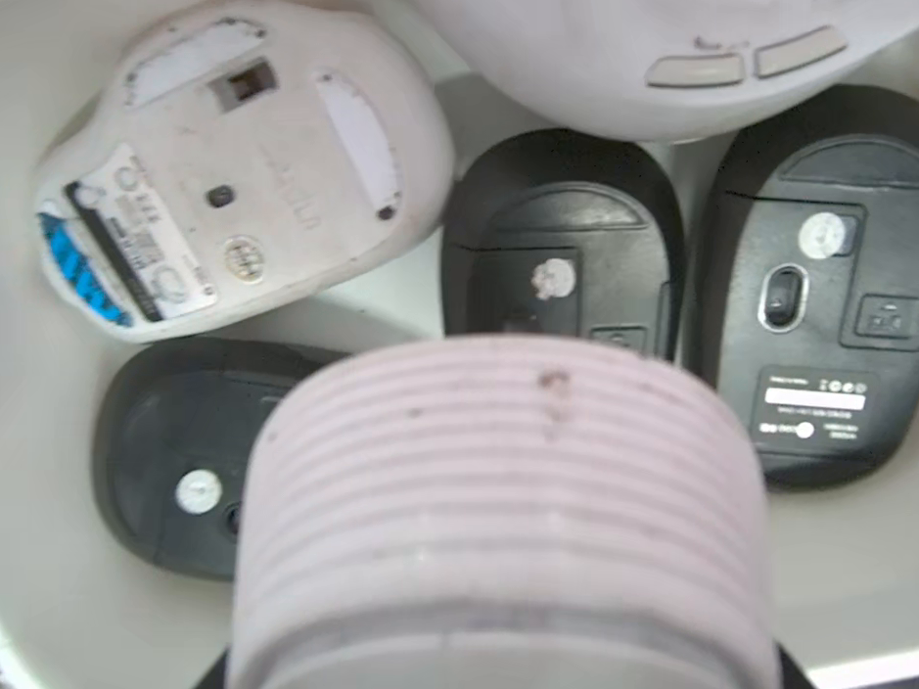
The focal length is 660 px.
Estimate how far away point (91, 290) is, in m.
0.16
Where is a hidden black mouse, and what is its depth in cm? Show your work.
Location: (832, 239)
Opposite edges: (776, 485), (866, 86)
Size in the image = sqrt((866 - 776)**2 + (485 - 86)**2) = 409 px
Actual size ~ 9.1 cm
Depth = focal length * actual size / size in the image = 660 * 9.1 / 409 = 14.7 cm
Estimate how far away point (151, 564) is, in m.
0.17
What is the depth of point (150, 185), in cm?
15.1
